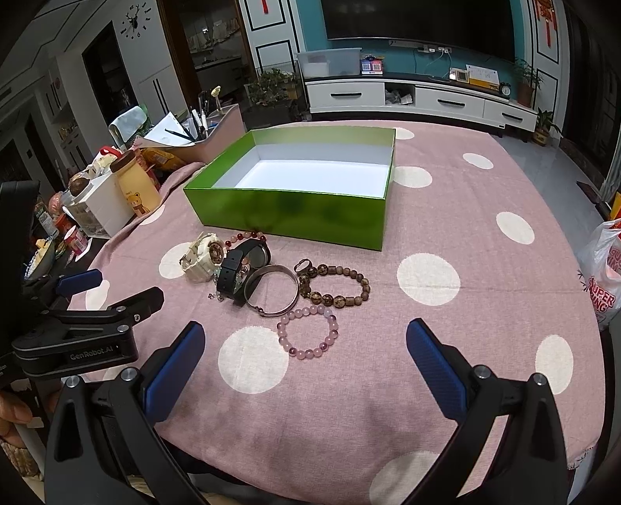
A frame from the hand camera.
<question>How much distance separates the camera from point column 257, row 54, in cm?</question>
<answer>~158.2 cm</answer>
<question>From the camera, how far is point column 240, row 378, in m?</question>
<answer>~0.195 m</answer>
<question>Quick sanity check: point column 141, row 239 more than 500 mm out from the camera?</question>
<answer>no</answer>
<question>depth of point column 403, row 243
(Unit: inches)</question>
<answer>~10.8 in</answer>
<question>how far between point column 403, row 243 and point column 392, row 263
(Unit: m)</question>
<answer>~0.036 m</answer>
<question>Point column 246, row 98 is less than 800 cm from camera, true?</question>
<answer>yes</answer>
